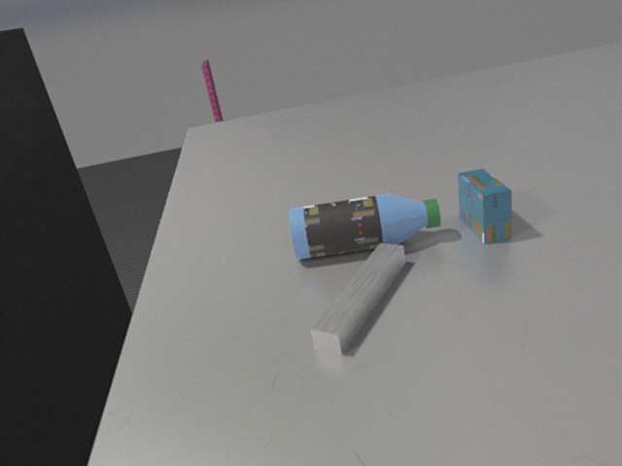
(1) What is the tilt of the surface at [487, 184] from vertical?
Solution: about 90°
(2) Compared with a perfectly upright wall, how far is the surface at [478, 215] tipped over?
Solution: about 0°
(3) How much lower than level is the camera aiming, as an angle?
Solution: about 26°
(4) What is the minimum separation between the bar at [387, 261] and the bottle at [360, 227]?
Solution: about 0.8 centimetres
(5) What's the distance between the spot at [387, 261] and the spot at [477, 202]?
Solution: about 11.7 centimetres
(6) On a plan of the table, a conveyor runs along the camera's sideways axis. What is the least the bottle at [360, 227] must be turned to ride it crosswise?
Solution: about 86°
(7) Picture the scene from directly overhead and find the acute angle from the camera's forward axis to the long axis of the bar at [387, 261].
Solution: about 34°
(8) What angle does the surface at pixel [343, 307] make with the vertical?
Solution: about 90°
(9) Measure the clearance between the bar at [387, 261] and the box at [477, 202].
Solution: about 8.4 centimetres
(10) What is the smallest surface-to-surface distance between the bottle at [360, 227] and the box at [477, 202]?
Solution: about 3.3 centimetres
